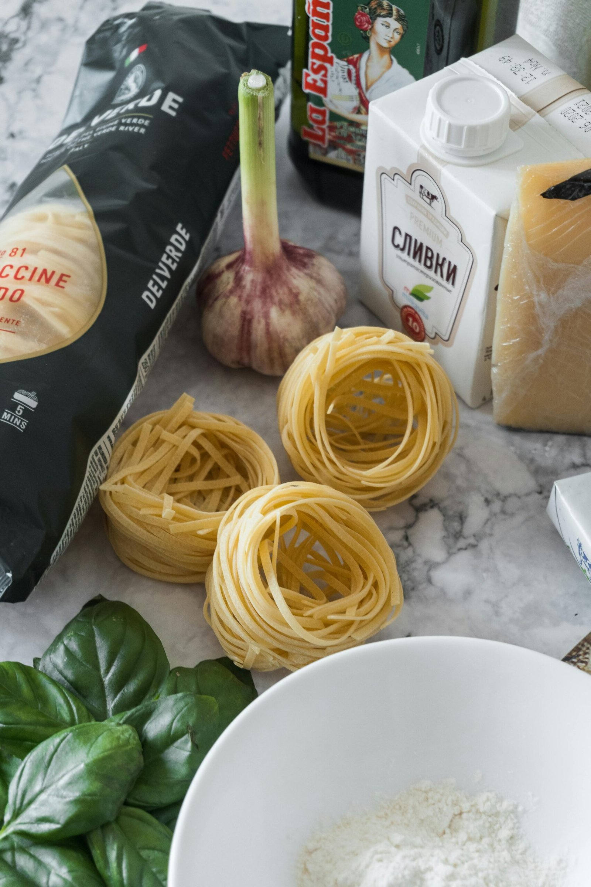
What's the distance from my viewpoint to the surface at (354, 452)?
about 52.5 cm
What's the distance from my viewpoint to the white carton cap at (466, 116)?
about 48.8 cm
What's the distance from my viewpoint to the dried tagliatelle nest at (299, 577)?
about 48.4 cm
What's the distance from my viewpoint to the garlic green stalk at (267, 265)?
about 53.9 cm
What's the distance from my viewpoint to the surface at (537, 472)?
about 53.3 cm
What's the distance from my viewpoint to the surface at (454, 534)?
about 51.8 cm
